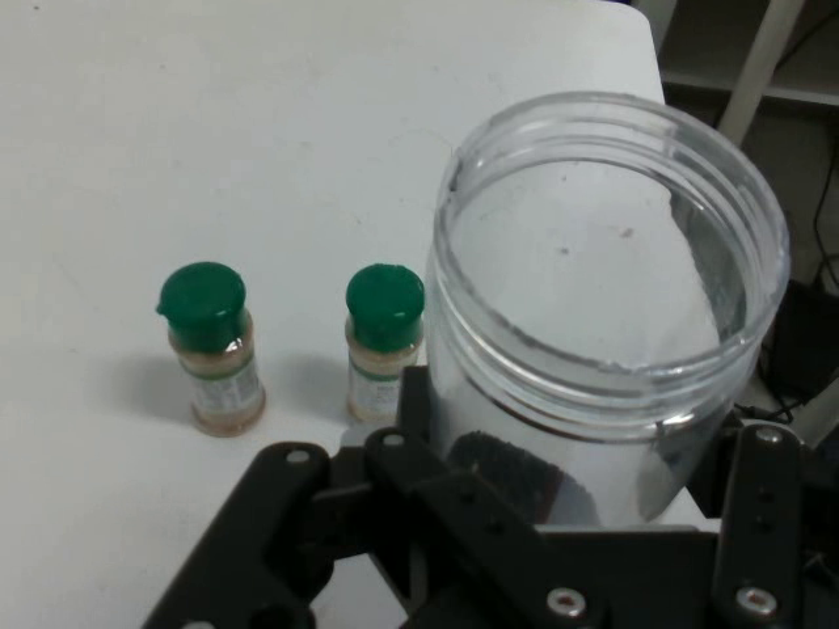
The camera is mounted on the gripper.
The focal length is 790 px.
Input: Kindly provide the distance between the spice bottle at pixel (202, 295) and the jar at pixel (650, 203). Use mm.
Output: 229
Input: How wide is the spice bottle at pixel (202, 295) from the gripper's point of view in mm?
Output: 35
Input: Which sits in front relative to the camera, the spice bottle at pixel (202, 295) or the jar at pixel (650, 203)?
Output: jar
